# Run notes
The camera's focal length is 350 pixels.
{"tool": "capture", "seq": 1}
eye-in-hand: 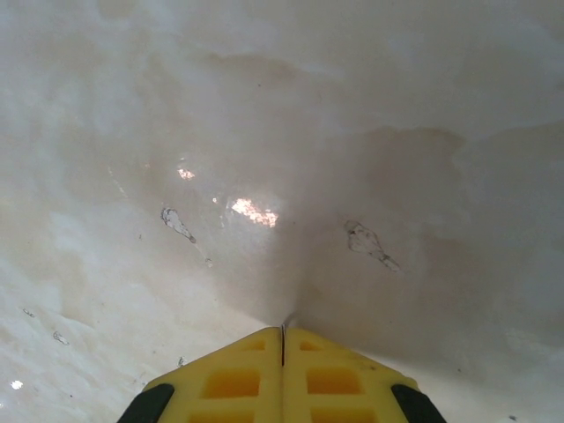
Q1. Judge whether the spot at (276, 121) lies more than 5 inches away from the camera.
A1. No

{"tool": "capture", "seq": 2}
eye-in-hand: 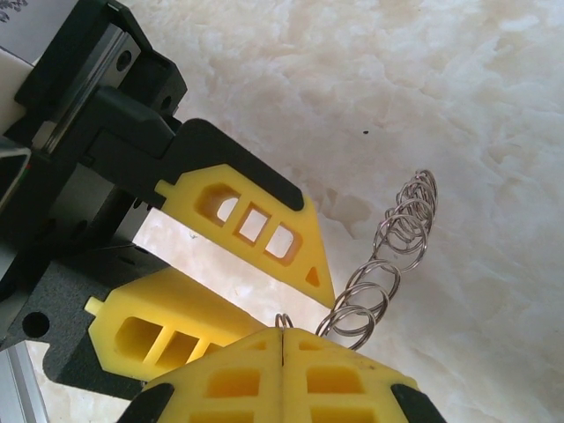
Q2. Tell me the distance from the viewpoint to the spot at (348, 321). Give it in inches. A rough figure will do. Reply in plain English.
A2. In this image, the depth of the spot at (348, 321) is roughly 9 inches.

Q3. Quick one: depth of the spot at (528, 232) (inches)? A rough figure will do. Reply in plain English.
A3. The spot at (528, 232) lies at roughly 8 inches from the camera.

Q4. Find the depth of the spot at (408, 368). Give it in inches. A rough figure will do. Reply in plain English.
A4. From the look of it, the spot at (408, 368) is 8 inches from the camera.

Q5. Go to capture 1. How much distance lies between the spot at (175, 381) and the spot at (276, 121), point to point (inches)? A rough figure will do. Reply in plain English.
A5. The Euclidean distance from the spot at (175, 381) to the spot at (276, 121) measures 2 inches.

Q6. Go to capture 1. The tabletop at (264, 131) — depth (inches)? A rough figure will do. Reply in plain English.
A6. The camera sees the tabletop at (264, 131) at a depth of 3 inches.

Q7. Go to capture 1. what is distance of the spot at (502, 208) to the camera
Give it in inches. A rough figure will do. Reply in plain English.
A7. The z-distance from the camera to the spot at (502, 208) is 3 inches.

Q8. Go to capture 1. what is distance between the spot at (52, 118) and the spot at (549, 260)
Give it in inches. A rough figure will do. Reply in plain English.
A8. The distance separating the spot at (52, 118) and the spot at (549, 260) is roughly 5 inches.

